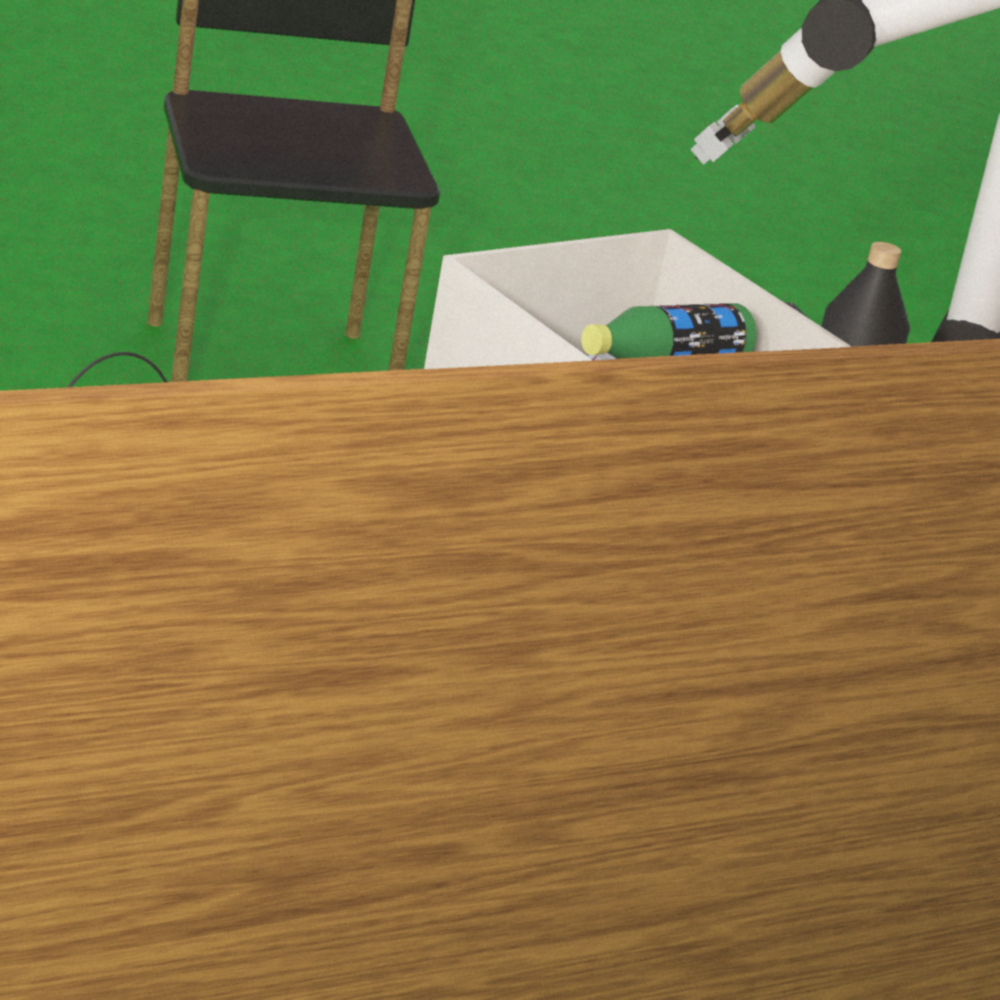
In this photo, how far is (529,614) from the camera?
1.92 metres

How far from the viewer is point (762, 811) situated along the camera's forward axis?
2162mm

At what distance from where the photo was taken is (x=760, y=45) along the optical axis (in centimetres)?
679.9

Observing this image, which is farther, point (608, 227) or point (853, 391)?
point (608, 227)

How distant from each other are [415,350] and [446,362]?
85.77 inches

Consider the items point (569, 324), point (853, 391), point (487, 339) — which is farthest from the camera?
point (569, 324)

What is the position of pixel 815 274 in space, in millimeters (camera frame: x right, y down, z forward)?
(695, -497, 5354)

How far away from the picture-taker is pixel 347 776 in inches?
75.86

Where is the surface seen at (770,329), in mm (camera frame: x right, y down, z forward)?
(280, -177, 2519)

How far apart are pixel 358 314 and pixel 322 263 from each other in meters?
0.35

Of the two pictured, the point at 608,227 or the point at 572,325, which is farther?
the point at 608,227

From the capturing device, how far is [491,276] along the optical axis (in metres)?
2.51

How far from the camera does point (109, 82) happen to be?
5661 millimetres

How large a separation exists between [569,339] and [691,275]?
148mm

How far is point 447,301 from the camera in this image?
8.102 feet

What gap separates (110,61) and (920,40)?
255.2cm

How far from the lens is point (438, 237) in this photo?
5174 millimetres

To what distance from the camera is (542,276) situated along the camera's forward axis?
2548 mm

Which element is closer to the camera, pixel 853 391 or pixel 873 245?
pixel 853 391

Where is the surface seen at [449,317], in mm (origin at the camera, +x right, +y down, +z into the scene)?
(-51, -186, 2471)

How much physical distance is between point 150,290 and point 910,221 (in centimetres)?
197.5

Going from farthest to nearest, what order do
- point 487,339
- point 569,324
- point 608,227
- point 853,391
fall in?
1. point 608,227
2. point 569,324
3. point 487,339
4. point 853,391

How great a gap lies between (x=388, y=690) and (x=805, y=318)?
30.64 inches
